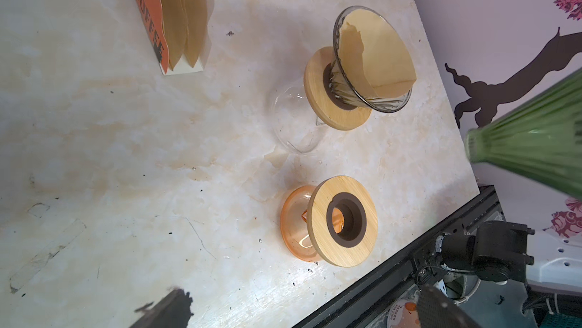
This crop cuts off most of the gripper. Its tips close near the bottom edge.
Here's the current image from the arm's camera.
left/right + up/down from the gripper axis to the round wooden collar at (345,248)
5.2 centimeters right, then 11.5 centimeters down.
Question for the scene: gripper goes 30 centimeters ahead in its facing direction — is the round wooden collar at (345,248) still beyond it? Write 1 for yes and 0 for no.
0
